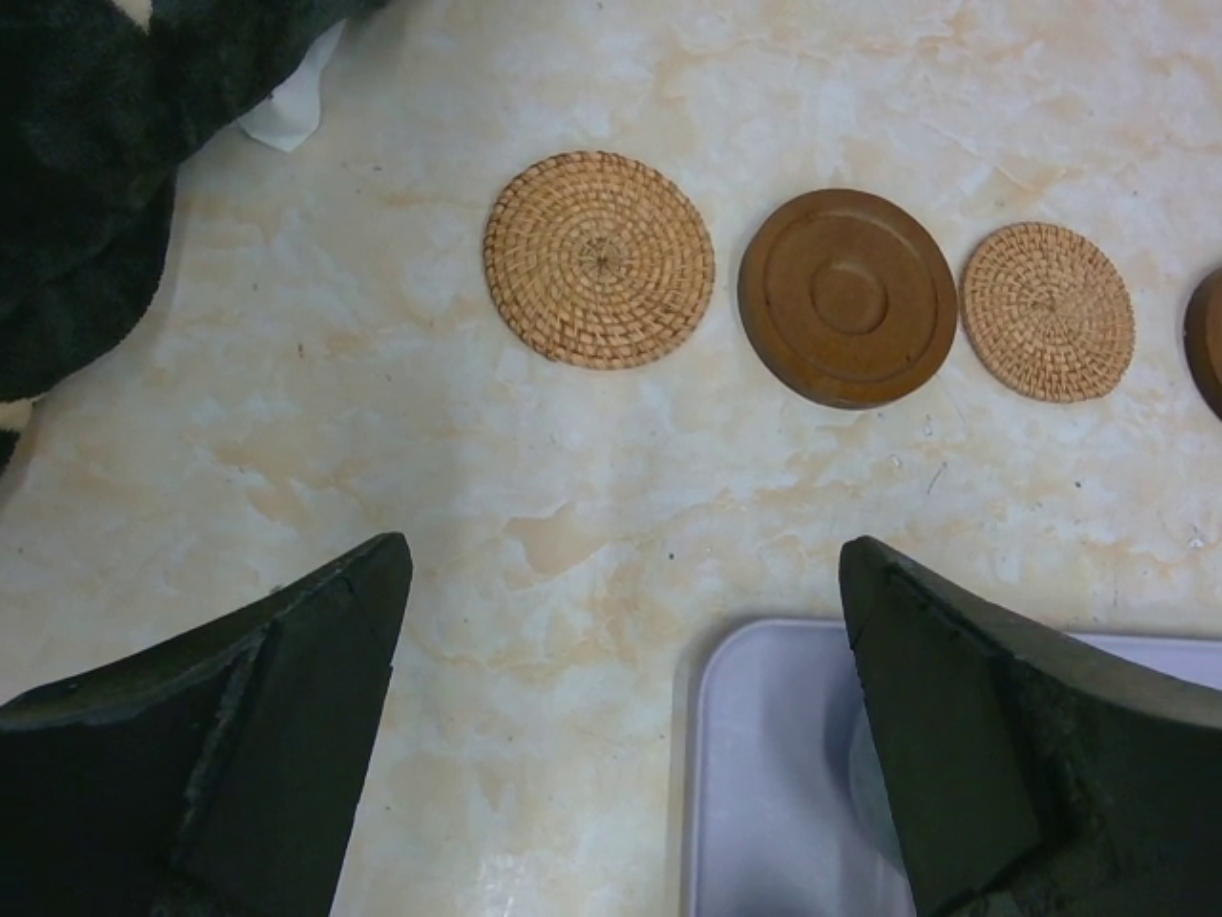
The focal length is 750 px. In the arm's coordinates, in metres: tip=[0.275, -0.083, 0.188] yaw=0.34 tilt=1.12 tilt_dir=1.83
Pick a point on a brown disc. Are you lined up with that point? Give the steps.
Brown disc: pixel (846, 285)
Going straight down, the gripper lands at: (559, 604)
Error right in the image: about 0.134 m
Error up in the image: about 0.151 m
Image right, in the arm's axes = (cos(yaw), sin(yaw)) = (cos(0.34), sin(0.34)) = (0.943, 0.333)
Image up, in the arm's axes = (-sin(yaw), cos(yaw)) = (-0.333, 0.943)
Move = error right * image right + error up * image up = 0.134 * (0.943, 0.333) + 0.151 * (-0.333, 0.943) = (0.076, 0.187) m
New position = tip + move = (0.275, -0.083) + (0.076, 0.187) = (0.351, 0.104) m
Distance to move = sqrt(0.076^2 + 0.187^2) = 0.202 m
Lined up (within 0.02 m)? 0.202 >= 0.02, so no
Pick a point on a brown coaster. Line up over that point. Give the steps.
Brown coaster: pixel (596, 247)
Going straight down, the gripper lands at: (559, 604)
Error right in the image: about 0.013 m
Error up in the image: about 0.160 m
Image right, in the arm's axes = (cos(yaw), sin(yaw)) = (cos(0.34), sin(0.34)) = (0.943, 0.333)
Image up, in the arm's axes = (-sin(yaw), cos(yaw)) = (-0.333, 0.943)
Move = error right * image right + error up * image up = 0.013 * (0.943, 0.333) + 0.160 * (-0.333, 0.943) = (-0.041, 0.155) m
New position = tip + move = (0.275, -0.083) + (-0.041, 0.155) = (0.234, 0.072) m
Distance to move = sqrt((-0.041)^2 + 0.155^2) = 0.160 m
Lined up before moving (within 0.02 m)? 0.160 >= 0.02, so no
